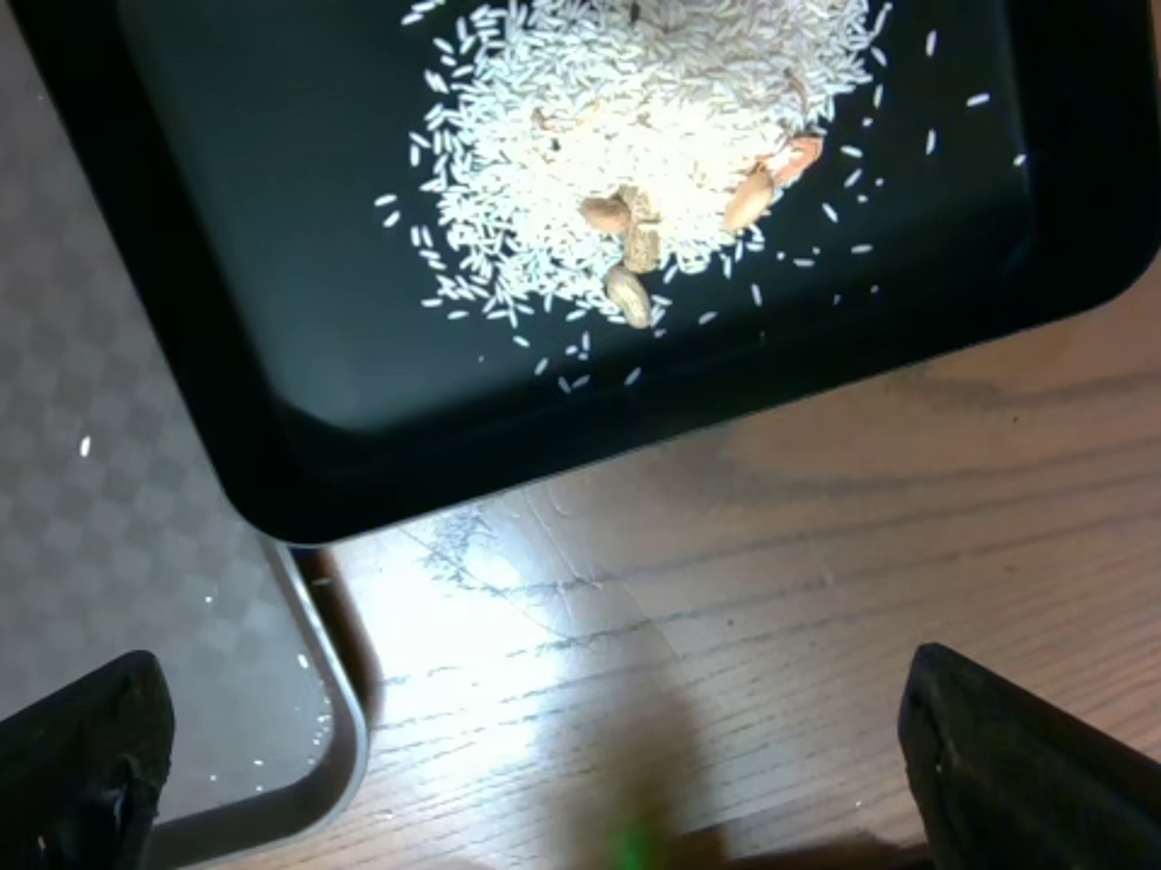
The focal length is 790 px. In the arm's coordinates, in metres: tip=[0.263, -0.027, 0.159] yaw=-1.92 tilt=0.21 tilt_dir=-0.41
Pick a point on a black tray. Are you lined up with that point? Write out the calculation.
Black tray: pixel (240, 105)
Where the gripper would land: (516, 431)
Offset right in the image ≈ -0.083 m
Offset up in the image ≈ 0.100 m
Image right, in the arm's axes = (cos(yaw), sin(yaw)) = (cos(-1.92), sin(-1.92)) = (-0.342, -0.940)
Image up, in the arm's axes = (-sin(yaw), cos(yaw)) = (0.940, -0.342)
Move = offset right × image right + offset up × image up = -0.083 × (-0.342, -0.940) + 0.100 × (0.940, -0.342) = (0.122, 0.044) m
Goal = tip + move = (0.263, -0.027) + (0.122, 0.044) = (0.385, 0.017) m
Length of the move = √(0.122² + 0.044²) = 0.130 m
Lined up (within 0.02 m)? 0.130 ≥ 0.02, so no
